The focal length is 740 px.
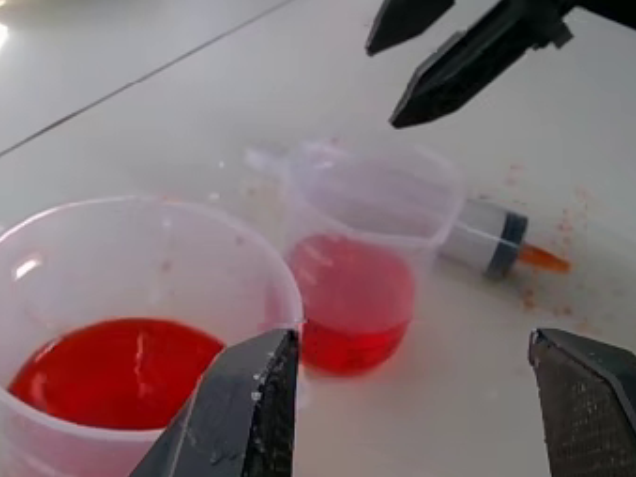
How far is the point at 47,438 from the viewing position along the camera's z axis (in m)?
0.181

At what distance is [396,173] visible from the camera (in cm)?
35.2

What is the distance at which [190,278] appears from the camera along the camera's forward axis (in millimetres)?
261

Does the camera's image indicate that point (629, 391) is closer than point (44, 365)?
Yes

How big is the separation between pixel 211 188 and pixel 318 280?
13.0cm

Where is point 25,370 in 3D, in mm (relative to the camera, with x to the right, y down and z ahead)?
(-95, 43, 241)

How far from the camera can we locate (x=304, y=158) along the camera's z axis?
0.340 m

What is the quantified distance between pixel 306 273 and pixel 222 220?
74 millimetres

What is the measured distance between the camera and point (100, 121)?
44.8 cm

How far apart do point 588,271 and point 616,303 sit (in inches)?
1.01

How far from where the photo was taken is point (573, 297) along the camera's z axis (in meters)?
0.400

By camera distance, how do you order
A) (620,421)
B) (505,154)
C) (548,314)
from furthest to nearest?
(505,154) > (548,314) > (620,421)

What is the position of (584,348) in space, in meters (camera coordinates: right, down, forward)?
(0.033, 0.014, 0.090)

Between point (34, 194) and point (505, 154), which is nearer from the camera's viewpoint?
point (34, 194)

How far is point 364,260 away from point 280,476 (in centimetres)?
22.1

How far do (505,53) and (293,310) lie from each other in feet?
0.596

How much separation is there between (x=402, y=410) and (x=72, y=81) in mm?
296

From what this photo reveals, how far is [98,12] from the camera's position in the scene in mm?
543

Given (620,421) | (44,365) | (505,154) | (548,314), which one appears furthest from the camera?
(505,154)

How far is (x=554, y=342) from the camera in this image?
9.6cm

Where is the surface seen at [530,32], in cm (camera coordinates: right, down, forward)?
(9.5, -9.2, 33.5)

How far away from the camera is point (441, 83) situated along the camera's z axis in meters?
0.349
